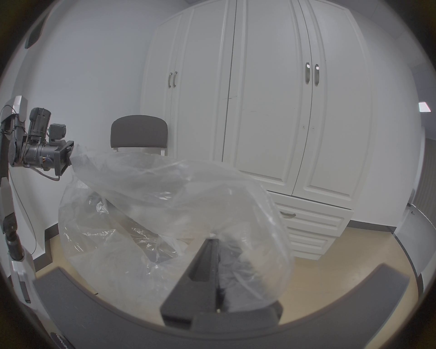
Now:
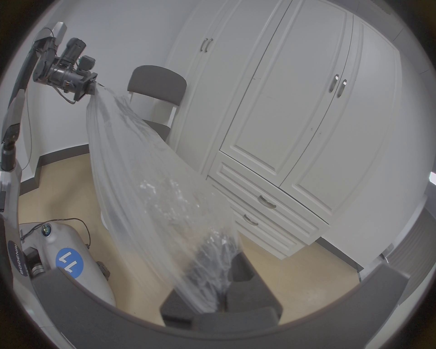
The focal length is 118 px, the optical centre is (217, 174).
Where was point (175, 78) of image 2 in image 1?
[154, 122]
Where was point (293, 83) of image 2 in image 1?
[270, 89]
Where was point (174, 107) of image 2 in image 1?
[162, 150]
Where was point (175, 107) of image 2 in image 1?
[163, 150]
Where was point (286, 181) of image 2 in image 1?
[297, 186]
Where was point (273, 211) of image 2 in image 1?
[294, 220]
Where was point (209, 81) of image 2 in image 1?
[187, 114]
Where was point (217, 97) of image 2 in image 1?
[201, 128]
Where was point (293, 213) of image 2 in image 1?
[314, 214]
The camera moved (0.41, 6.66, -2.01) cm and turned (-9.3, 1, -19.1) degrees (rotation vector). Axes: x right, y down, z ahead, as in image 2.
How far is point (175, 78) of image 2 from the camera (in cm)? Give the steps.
In image 1: (154, 122)
Lens distortion: too large to triangulate
Depth ~ 59.9 cm
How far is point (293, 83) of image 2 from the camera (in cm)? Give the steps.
In image 1: (270, 89)
Lens distortion: too large to triangulate
Depth ~ 40.7 cm
